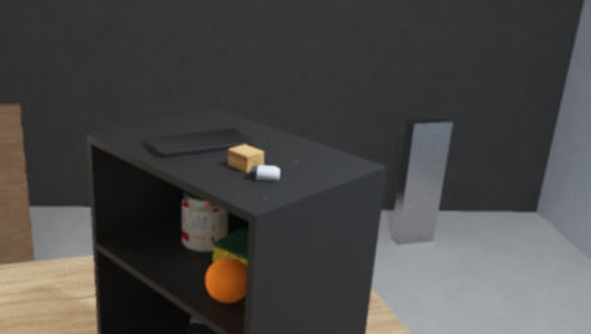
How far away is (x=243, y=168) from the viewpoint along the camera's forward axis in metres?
0.859

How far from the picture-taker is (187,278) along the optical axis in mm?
936

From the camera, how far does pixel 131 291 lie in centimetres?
110.4

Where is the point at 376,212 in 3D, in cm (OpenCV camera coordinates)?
(11.7, 6.8, 92.7)

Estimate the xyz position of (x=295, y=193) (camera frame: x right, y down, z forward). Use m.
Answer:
(-0.001, 0.034, 0.801)

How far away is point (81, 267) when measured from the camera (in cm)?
166.5

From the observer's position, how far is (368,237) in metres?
0.932

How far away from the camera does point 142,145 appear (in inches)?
36.61

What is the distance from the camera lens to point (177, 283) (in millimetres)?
921

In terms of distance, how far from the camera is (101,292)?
1055 mm

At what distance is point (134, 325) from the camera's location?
1.120m
